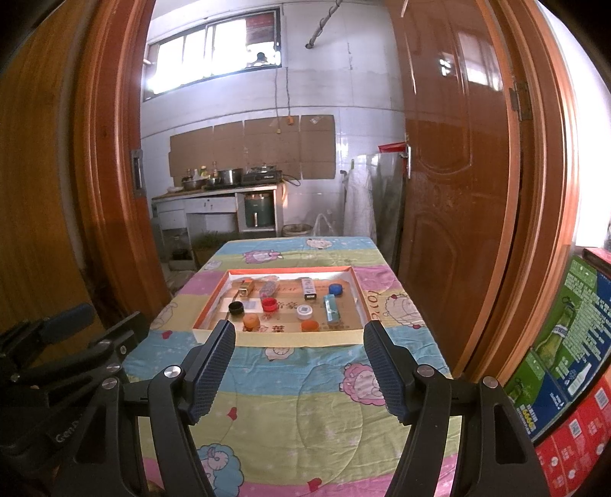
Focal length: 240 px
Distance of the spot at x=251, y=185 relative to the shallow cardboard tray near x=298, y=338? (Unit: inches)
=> In the real scene, the shallow cardboard tray near x=298, y=338 and the spot at x=251, y=185 are separated by 65.2in, point to point.
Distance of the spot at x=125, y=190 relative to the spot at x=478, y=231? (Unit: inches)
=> In the real scene, the spot at x=478, y=231 and the spot at x=125, y=190 are separated by 33.3in, point to point.
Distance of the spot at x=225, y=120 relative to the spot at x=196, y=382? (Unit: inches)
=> In the real scene, the spot at x=196, y=382 and the spot at x=225, y=120 are separated by 100.5in, point to point.
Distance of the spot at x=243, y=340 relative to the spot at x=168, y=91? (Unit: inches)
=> In the real scene, the spot at x=168, y=91 and the spot at x=243, y=340 are separated by 115.8in, point to point.
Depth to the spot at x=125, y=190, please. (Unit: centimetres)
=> From the viewpoint of this photo, the spot at x=125, y=190 is 33.4cm away.
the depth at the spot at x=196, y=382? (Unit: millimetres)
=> Relative to the camera, the spot at x=196, y=382 sits at a depth of 71mm.
